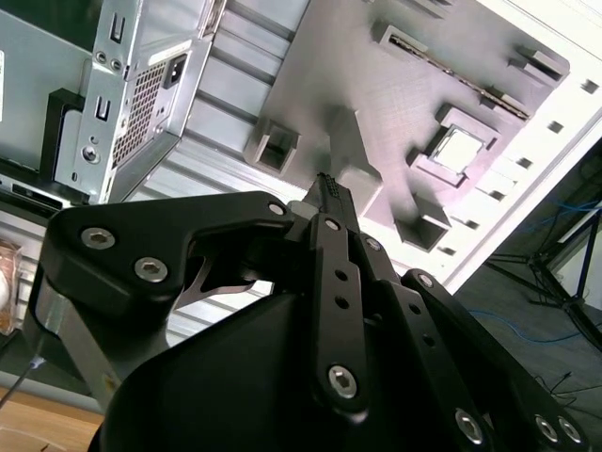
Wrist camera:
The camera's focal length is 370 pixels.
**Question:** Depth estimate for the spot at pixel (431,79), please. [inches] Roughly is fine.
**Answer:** Close to 13 inches.

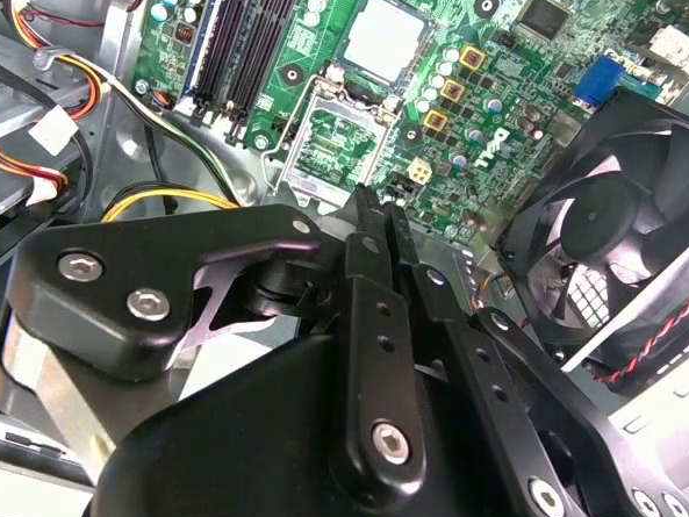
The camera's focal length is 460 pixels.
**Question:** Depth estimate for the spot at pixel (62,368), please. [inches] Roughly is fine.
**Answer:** Close to 3 inches.

